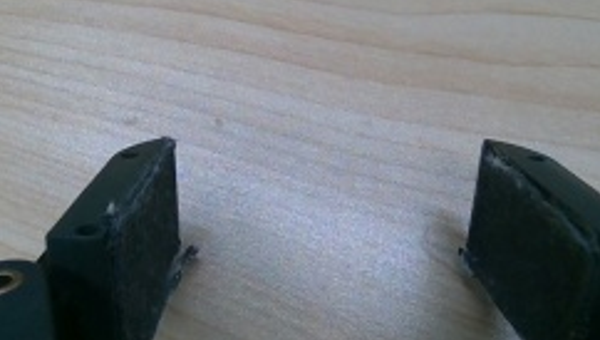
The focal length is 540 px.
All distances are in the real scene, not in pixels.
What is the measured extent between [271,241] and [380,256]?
2.1 cm

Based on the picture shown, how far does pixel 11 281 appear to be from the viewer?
0.061m

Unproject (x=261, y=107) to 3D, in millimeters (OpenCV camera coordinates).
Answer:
(-9, -14, 121)

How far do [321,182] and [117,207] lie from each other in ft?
0.181

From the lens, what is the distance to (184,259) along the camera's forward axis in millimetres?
103

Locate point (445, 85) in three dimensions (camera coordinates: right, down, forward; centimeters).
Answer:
(3.4, -2.0, 12.6)

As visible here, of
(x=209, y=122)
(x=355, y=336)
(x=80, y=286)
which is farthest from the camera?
(x=209, y=122)

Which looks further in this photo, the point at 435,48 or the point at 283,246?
the point at 435,48

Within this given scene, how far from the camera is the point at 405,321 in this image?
0.100 meters

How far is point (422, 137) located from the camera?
119mm

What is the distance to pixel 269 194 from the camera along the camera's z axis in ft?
0.365

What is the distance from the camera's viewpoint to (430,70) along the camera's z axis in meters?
0.128

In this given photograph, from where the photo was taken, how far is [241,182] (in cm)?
11.2

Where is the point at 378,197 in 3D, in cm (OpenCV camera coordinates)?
(1.6, 0.6, 11.2)

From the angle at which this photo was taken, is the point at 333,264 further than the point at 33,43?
No

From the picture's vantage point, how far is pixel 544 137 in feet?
0.393

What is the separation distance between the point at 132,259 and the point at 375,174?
0.061 m

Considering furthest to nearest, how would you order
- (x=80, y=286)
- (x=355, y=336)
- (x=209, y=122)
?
(x=209, y=122)
(x=355, y=336)
(x=80, y=286)

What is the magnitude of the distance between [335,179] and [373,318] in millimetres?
29

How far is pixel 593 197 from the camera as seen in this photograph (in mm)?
70

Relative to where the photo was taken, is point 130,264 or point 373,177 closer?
point 130,264
